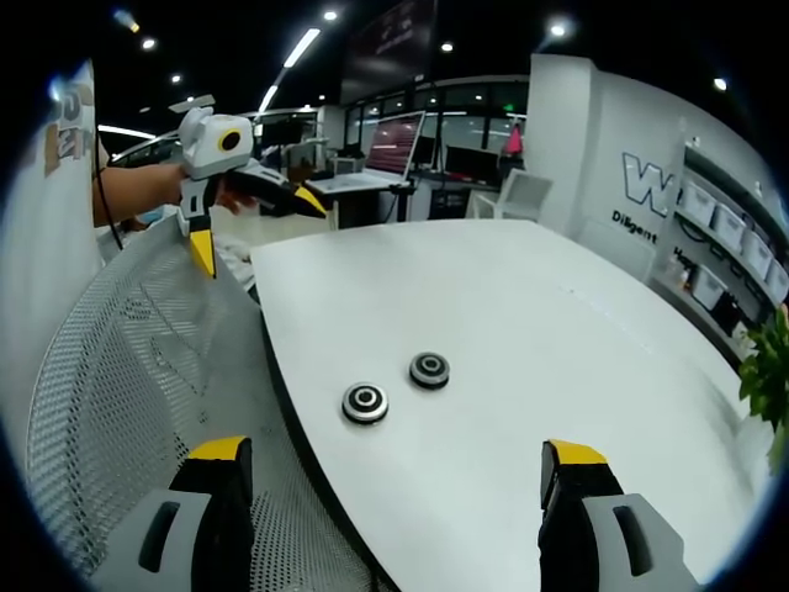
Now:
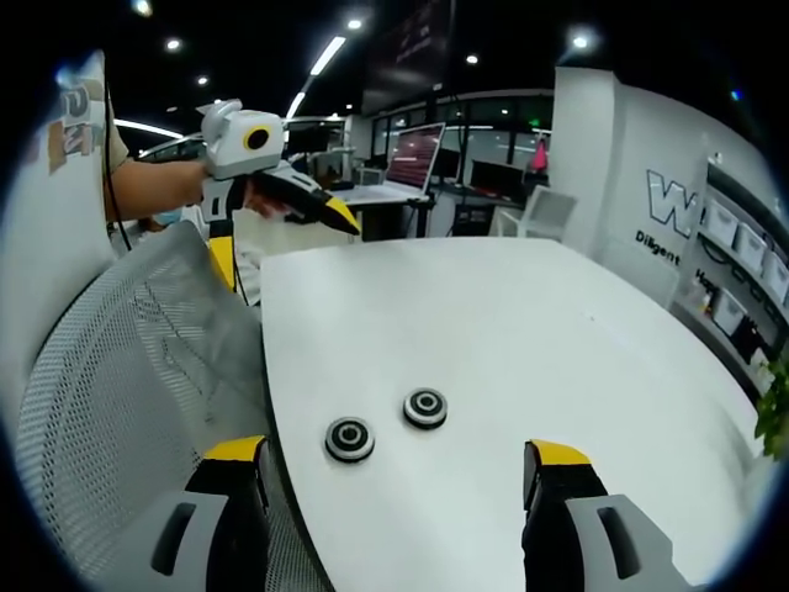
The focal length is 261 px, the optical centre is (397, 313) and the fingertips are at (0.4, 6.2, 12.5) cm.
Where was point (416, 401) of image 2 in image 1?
[421, 363]
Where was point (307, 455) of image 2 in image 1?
[325, 421]
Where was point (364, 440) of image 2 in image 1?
[379, 402]
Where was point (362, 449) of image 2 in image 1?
[377, 410]
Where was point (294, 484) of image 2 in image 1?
[314, 450]
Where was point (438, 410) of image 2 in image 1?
[441, 371]
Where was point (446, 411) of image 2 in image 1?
[449, 372]
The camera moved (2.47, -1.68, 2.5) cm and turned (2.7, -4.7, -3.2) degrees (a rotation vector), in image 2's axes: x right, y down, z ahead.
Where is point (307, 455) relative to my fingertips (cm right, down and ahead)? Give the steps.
Match in image 1: (325, 421)
Lens distortion: too large to triangulate
Estimated depth ~ 19.7 cm
Right of the camera ~ -8.0 cm
Down from the camera ~ 12.6 cm
Offset = (right, down, depth) - fingertips = (-8.0, 12.6, 19.7) - (0.4, 6.2, 12.5) = (-8.4, 6.4, 7.2) cm
Would closing now pinch that exact spot? no
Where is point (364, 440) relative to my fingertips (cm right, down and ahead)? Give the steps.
Match in image 1: (379, 402)
Lens distortion: small
Without the rotation = (379, 402) rotated by (-2.7, 4.7, 3.2) degrees = (395, 415)
Parallax in x = 395 - 364 = 31 px
Pixels from centre = 395 - 397 = -2 px
Depth = (focal length * move right - pixels from centre * move ahead) / parallax = (261 * 2.47 - (-2) * 2.5) / 31 = (644.67 - (-5)) / 31 = 649.67 / 31 = 21.0 cm
Right of the camera ~ -2.9 cm
Down from the camera ~ 11.3 cm
Offset = (right, down, depth) - fingertips = (-2.9, 11.3, 21.0) - (0.4, 6.2, 12.5) = (-3.3, 5.1, 8.5) cm
Would closing now pinch that exact spot? no
